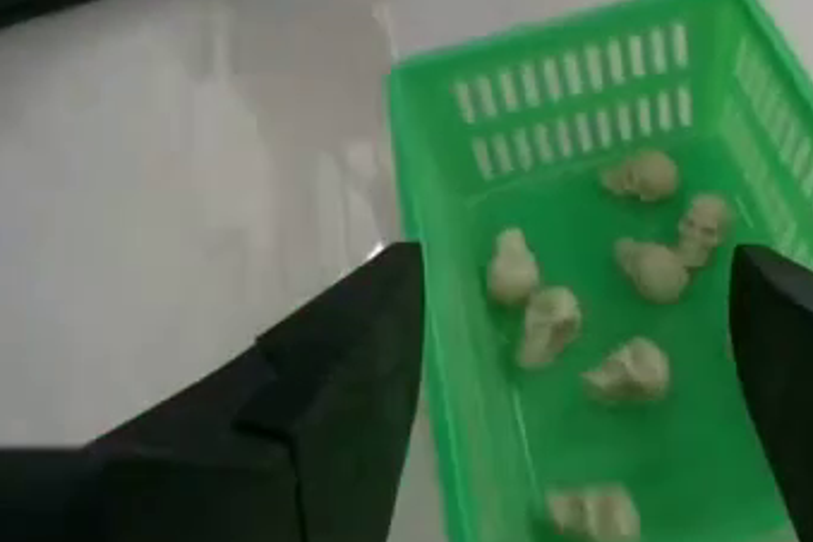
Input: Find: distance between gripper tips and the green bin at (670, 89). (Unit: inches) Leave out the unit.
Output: 6.3
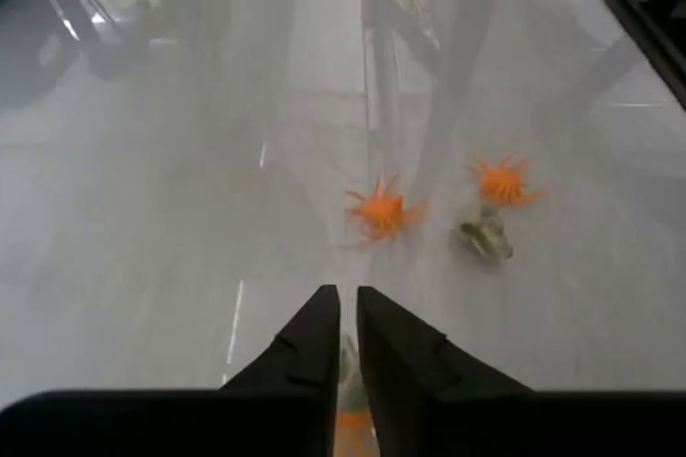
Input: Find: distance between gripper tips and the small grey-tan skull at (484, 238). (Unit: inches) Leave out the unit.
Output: 2.7
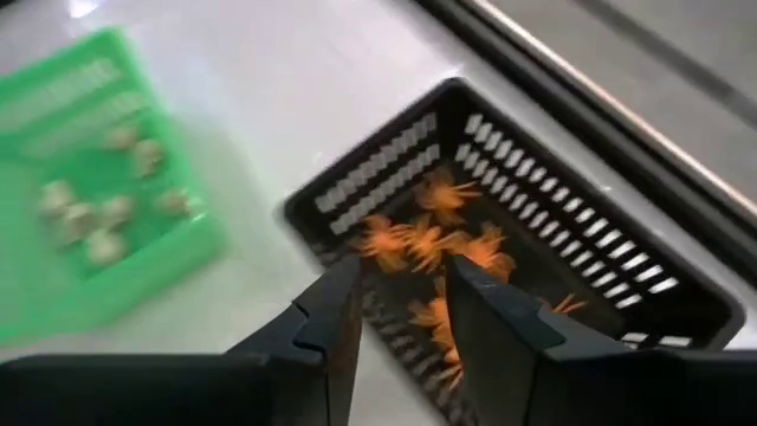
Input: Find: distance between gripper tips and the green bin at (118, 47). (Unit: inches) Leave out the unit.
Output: 9.2
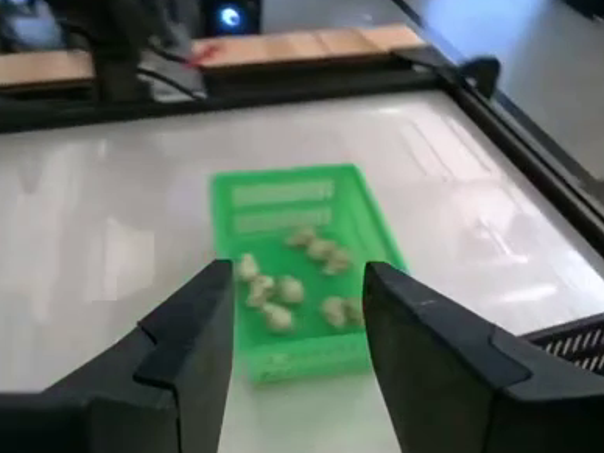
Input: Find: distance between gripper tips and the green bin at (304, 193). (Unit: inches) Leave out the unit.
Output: 11.1
